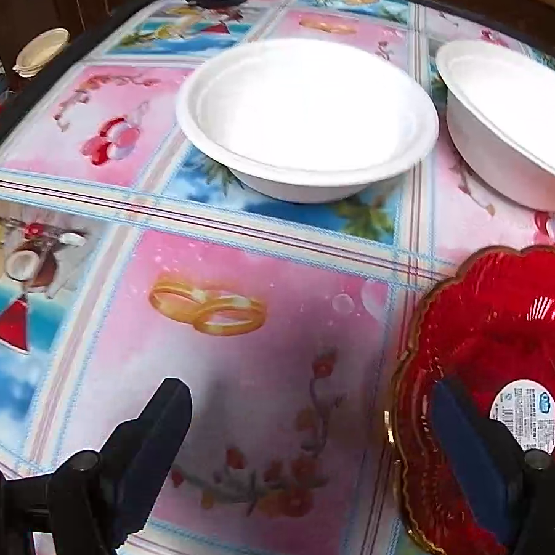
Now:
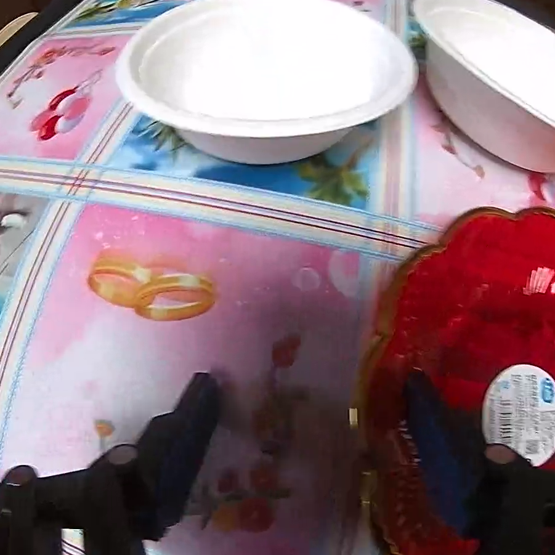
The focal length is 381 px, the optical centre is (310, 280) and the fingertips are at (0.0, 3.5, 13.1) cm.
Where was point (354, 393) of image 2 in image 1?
[384, 400]
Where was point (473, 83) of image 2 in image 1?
[486, 133]
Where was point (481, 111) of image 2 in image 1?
[493, 157]
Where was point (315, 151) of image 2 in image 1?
[349, 194]
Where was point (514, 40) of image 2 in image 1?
[525, 88]
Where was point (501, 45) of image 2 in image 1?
[513, 91]
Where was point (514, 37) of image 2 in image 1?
[524, 84]
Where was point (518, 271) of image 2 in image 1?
[523, 300]
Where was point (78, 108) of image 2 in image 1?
[128, 137]
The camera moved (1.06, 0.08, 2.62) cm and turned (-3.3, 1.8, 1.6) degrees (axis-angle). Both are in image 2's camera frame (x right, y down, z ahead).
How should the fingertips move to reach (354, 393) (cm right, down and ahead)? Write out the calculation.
In image 1: (384, 400)
Lens distortion: too large to triangulate
Estimated depth: about 12.8 cm
Right of the camera = (x - centre x) * depth / focal length = (354 - 310) * 12.8 / 381 = 1.5 cm
Down from the camera = (y - centre y) * depth / focal length = (393 - 280) * 12.8 / 381 = 3.8 cm
Offset = (right, down, depth) - fingertips = (1.5, 3.8, 12.8) - (0.0, 3.5, 13.1) = (1.5, 0.3, -0.3) cm
If I closed now, would that point be between the fingertips? yes
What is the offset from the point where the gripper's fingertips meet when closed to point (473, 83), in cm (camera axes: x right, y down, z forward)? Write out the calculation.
In image 1: (486, 133)
Lens distortion: too large to triangulate
Estimated depth: about 14.2 cm
Right of the camera: about 7.3 cm
Down from the camera: about -8.8 cm
Offset = (right, down, depth) - fingertips = (7.3, -8.8, 14.2) - (0.0, 3.5, 13.1) = (7.3, -12.3, 1.1) cm
If I closed now, would that point be between the fingertips? no
